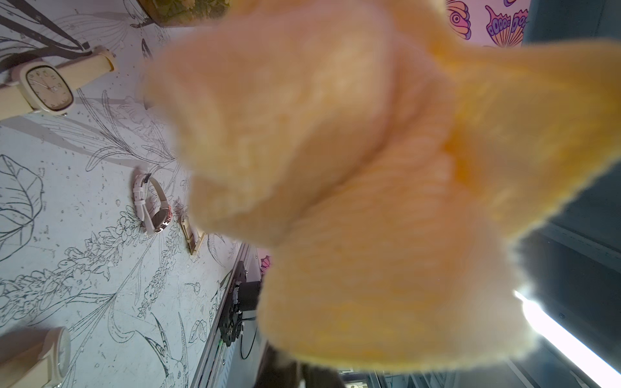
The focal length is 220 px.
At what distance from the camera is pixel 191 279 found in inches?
14.27

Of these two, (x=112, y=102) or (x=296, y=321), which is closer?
(x=296, y=321)

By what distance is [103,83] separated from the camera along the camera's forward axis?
22.3 centimetres

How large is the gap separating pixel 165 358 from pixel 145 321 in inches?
2.60

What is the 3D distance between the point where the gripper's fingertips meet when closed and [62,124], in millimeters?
236

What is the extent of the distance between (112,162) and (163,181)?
0.09 m

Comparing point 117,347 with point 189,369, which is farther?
point 189,369

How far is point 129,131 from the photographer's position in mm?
253

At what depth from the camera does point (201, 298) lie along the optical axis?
1.274 feet

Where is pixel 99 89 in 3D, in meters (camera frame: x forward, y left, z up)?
(0.217, 0.200, 0.094)

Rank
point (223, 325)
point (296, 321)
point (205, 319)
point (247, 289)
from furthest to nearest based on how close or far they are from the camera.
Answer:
point (247, 289), point (223, 325), point (205, 319), point (296, 321)

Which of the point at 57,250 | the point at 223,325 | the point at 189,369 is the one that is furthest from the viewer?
the point at 223,325

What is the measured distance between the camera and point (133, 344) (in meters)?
0.23

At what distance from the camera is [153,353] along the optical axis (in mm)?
259

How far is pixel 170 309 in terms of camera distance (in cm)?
29.9

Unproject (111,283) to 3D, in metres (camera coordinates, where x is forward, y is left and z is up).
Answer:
(0.211, 0.183, -0.085)

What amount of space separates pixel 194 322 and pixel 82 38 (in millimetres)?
373

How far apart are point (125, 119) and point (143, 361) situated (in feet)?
0.84

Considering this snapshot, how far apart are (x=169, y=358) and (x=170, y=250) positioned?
13.1 cm

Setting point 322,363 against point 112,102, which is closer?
point 322,363

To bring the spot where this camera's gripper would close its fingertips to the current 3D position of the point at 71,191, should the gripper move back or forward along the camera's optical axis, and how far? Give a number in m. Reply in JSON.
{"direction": "forward", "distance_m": 0.086}

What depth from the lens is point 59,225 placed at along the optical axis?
17.0cm

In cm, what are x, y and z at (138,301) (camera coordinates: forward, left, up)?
(24.4, 18.1, -11.8)

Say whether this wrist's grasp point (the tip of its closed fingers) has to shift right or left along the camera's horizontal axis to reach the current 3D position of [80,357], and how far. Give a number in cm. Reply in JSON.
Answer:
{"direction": "left", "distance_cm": 17.9}

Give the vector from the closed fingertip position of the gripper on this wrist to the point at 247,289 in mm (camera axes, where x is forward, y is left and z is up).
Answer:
(443, 130, -180)

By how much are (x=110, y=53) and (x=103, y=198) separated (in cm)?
14.2

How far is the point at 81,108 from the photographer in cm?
19.6
